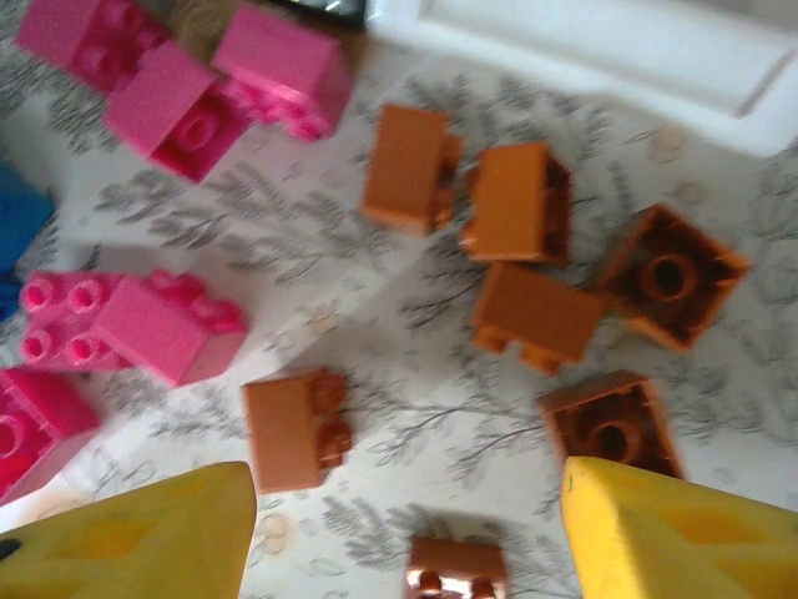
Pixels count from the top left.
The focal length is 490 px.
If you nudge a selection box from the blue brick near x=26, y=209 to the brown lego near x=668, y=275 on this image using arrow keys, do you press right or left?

right

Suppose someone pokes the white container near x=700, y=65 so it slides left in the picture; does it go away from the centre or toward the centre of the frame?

toward the centre

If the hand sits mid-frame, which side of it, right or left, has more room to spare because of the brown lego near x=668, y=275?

left

